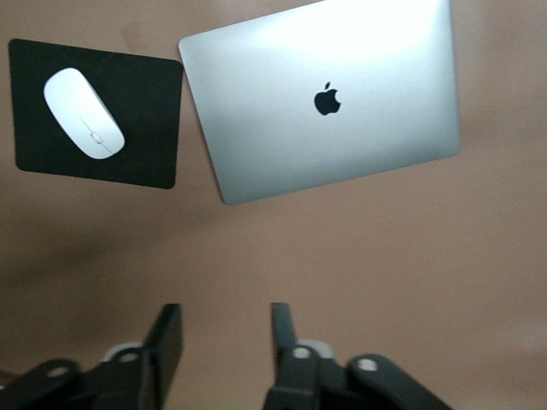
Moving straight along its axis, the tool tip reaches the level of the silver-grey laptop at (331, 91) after 288 mm.
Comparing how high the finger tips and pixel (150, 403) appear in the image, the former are higher.
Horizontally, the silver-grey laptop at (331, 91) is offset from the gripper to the right.
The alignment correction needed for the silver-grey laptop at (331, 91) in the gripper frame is 105 mm to the right and 145 mm up.
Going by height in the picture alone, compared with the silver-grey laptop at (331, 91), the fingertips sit lower.
